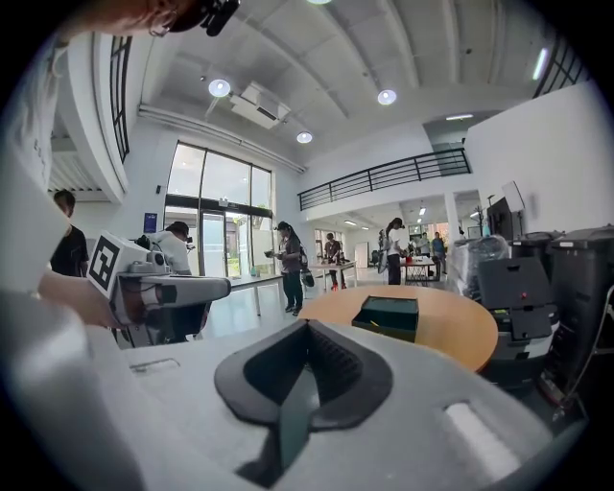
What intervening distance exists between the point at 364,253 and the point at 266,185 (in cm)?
564.3

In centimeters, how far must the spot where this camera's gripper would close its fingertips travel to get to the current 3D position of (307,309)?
76.2

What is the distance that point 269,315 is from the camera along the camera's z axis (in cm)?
228.4

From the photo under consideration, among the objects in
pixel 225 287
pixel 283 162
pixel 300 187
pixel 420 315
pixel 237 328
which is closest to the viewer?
pixel 225 287

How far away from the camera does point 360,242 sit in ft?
24.231

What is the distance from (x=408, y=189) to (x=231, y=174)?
5.208 meters

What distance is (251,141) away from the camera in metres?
3.774

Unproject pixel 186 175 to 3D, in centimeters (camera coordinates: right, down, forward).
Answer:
(-320.8, -185.1, 292.1)

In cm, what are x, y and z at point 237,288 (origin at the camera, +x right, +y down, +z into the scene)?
(-74.5, 45.1, 139.8)

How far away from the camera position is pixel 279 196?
5.052 metres

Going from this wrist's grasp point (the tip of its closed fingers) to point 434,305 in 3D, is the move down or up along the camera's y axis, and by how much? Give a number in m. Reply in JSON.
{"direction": "down", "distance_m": 0.270}

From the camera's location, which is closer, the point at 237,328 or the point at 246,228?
the point at 237,328

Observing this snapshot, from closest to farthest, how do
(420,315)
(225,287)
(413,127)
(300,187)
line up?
(225,287), (420,315), (413,127), (300,187)

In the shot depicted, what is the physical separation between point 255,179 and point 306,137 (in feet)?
7.236

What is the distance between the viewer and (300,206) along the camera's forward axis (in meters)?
5.834

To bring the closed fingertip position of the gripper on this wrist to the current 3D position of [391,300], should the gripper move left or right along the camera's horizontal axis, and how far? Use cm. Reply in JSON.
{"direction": "right", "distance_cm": 39.9}

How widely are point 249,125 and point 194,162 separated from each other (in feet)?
7.140

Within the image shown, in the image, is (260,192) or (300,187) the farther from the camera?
(300,187)

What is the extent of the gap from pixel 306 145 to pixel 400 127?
11.819ft

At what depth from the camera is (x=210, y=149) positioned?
10.762 ft

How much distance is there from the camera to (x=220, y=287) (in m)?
0.153

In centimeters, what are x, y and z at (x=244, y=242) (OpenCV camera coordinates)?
(-201.1, -9.6, 430.2)

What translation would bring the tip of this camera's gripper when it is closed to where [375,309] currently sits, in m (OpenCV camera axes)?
(0.291, 0.218, 0.446)

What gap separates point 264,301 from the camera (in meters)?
2.990

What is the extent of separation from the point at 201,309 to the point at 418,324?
0.726m

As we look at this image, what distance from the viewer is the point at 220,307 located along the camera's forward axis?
2.667m

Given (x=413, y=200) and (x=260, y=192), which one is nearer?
(x=413, y=200)
